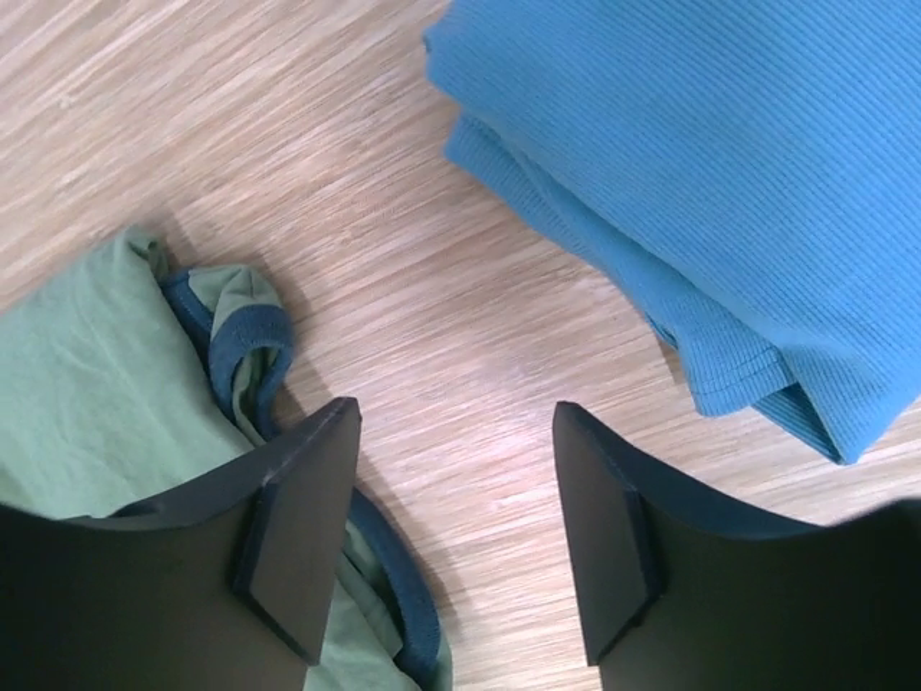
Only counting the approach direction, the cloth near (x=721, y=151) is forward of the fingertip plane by 4.5 cm.
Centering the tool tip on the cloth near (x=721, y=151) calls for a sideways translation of 6.7 cm right.
